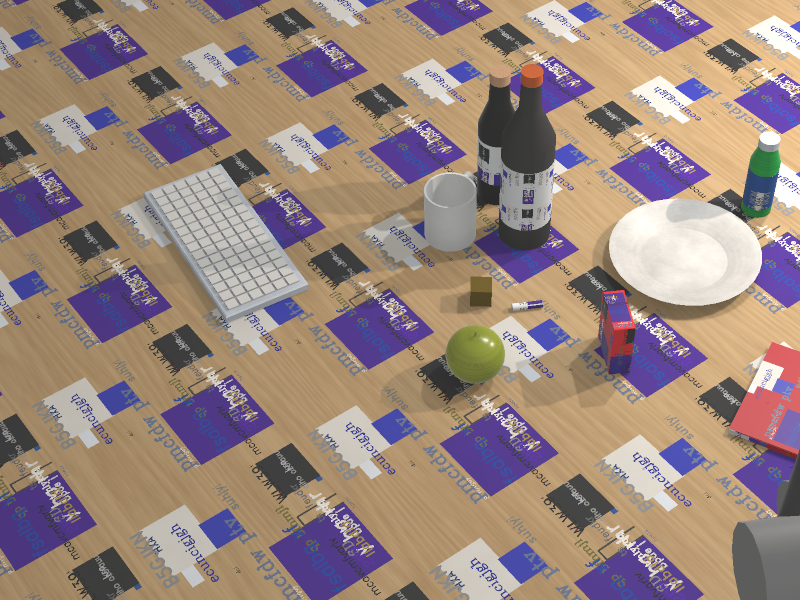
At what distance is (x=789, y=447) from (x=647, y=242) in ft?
1.34

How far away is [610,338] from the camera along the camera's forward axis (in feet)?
6.60

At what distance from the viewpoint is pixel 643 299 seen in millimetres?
2145

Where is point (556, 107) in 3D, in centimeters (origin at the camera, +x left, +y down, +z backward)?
(-25.2, -31.1, -244.0)

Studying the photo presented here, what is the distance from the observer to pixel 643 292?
212.7 centimetres

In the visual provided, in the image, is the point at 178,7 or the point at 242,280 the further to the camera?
the point at 178,7

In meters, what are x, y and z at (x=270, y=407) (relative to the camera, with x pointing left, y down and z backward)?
(0.174, 0.144, -2.027)

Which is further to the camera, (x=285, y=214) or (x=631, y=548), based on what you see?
(x=285, y=214)

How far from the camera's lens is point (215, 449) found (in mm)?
1980

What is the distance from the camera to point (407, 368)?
2.07m

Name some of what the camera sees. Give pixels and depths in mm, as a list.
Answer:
- box [616, 332]: 1989 mm

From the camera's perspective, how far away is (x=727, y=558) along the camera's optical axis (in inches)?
72.69

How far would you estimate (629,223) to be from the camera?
2228 millimetres

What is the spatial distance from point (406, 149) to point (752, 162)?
1.756 feet

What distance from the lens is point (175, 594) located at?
6.005ft

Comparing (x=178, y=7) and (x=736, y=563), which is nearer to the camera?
(x=736, y=563)

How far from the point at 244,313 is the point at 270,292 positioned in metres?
0.05

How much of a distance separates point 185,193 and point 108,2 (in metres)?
0.55
